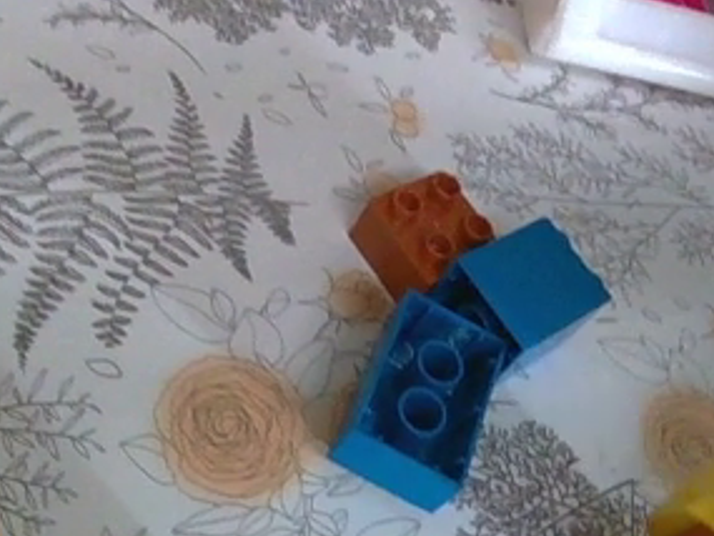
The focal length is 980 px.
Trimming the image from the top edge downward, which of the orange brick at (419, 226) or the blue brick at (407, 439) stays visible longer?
the blue brick
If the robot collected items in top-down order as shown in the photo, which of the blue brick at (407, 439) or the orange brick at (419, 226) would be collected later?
the blue brick
